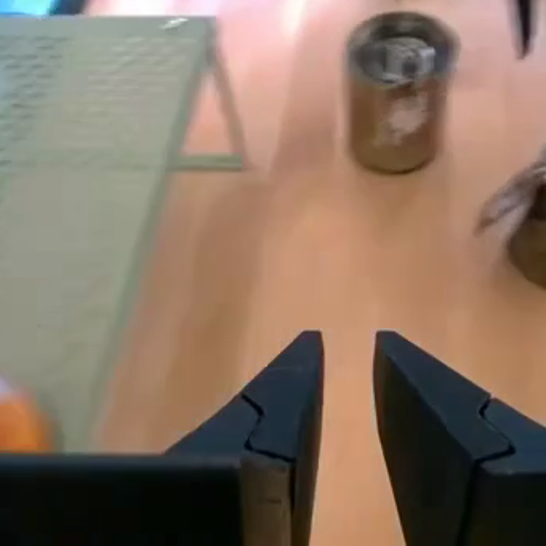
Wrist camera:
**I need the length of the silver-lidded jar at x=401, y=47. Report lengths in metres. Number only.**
0.112

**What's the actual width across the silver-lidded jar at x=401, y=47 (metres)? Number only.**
0.063

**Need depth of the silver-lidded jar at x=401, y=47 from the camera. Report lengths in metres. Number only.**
0.346

